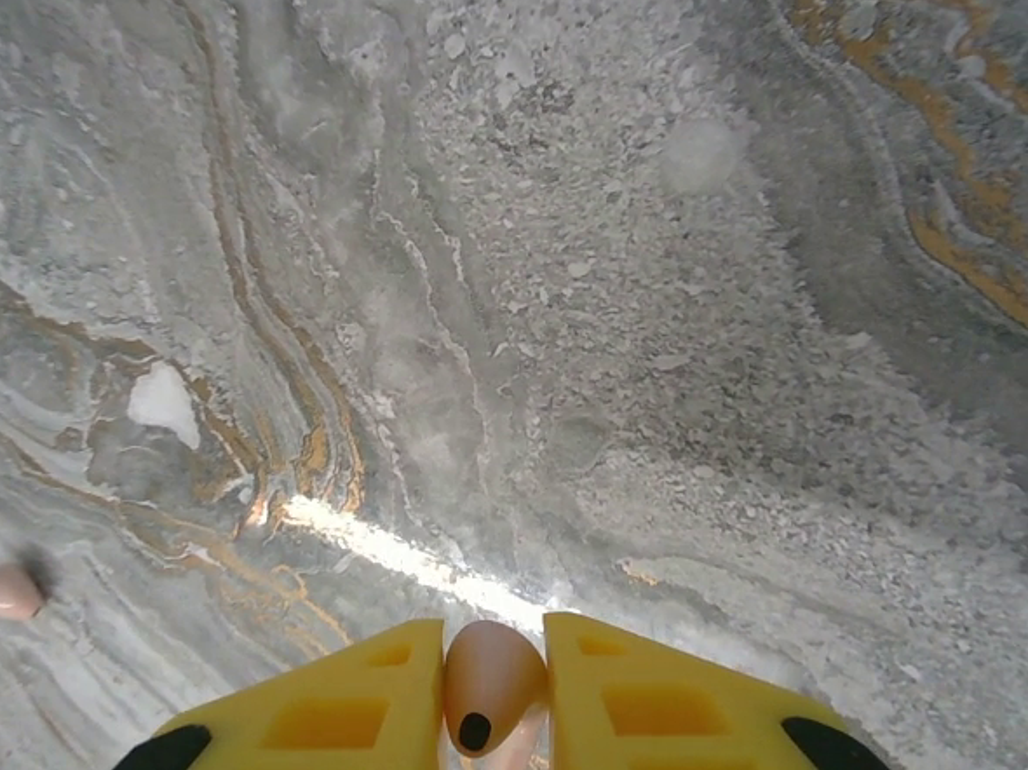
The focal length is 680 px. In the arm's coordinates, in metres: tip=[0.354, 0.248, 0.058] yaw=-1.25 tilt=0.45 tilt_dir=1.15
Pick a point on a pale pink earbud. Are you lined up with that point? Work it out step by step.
Pale pink earbud: pixel (6, 594)
Going straight down, the gripper lands at: (494, 648)
Gap right in the picture: about -0.146 m
Gap up in the picture: about -0.027 m (measured in the arm's xy plane; from this camera angle, the point appears above the landing spot)
Picture right, in the arm's axes = (cos(yaw), sin(yaw)) = (cos(-1.25), sin(-1.25)) = (0.315, -0.949)
Picture up, in the arm's axes = (-sin(yaw), cos(yaw)) = (0.949, 0.315)
Move = gap right * picture right + gap up * picture up = -0.146 * (0.315, -0.949) + (-0.027) * (0.949, 0.315) = (-0.072, 0.130) m
Target = tip + move = (0.354, 0.248) + (-0.072, 0.130) = (0.282, 0.378) m
Distance to move = sqrt((-0.072)^2 + 0.130^2) = 0.149 m
Lined up (within 0.02 m)? 0.149 >= 0.02, so no
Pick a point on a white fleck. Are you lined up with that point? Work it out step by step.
White fleck: pixel (161, 403)
Going straight down, the gripper lands at: (494, 648)
Gap right in the picture: about -0.095 m
Gap up in the picture: about 0.024 m
Picture right, in the arm's axes = (cos(yaw), sin(yaw)) = (cos(-1.25), sin(-1.25)) = (0.315, -0.949)
Picture up, in the arm's axes = (-sin(yaw), cos(yaw)) = (0.949, 0.315)
Move = gap right * picture right + gap up * picture up = -0.095 * (0.315, -0.949) + 0.024 * (0.949, 0.315) = (-0.007, 0.098) m
Target = tip + move = (0.354, 0.248) + (-0.007, 0.098) = (0.347, 0.346) m
Distance to move = sqrt((-0.007)^2 + 0.098^2) = 0.098 m
Lined up (within 0.02 m)? 0.098 >= 0.02, so no
